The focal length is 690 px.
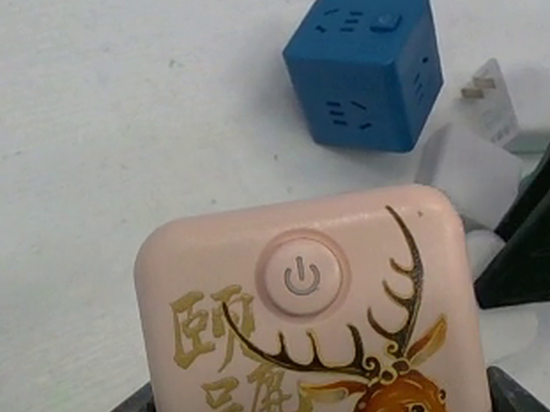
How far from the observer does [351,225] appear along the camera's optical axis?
0.356ft

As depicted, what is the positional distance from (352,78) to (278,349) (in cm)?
23.9

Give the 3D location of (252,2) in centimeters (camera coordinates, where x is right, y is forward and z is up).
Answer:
(-1.1, 40.4, 11.4)

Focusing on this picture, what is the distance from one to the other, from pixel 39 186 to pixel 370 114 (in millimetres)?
156

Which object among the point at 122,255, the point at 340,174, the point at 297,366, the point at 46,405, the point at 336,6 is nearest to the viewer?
the point at 297,366

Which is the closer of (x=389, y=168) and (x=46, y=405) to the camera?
(x=46, y=405)

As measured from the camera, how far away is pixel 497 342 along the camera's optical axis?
35.7 cm

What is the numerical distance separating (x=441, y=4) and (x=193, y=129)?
20.5cm

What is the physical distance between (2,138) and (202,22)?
0.123 m

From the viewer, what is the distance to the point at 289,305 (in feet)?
0.353

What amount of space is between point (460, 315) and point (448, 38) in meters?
0.376

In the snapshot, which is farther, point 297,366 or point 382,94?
point 382,94

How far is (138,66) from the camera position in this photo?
14.29 inches

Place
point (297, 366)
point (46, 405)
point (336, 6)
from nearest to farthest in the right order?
point (297, 366) → point (46, 405) → point (336, 6)

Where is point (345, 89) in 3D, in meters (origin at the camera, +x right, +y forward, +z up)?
(0.035, 0.337, 0.056)

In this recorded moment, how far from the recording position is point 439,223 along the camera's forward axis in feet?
0.355

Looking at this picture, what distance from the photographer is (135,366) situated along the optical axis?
0.304m

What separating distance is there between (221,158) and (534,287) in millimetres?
167

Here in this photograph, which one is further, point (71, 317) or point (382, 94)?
point (382, 94)

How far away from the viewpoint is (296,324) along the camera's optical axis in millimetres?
108

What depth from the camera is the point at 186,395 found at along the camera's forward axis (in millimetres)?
110

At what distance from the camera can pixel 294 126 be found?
0.381 m

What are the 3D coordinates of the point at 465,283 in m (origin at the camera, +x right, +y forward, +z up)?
(0.031, 0.109, -0.013)
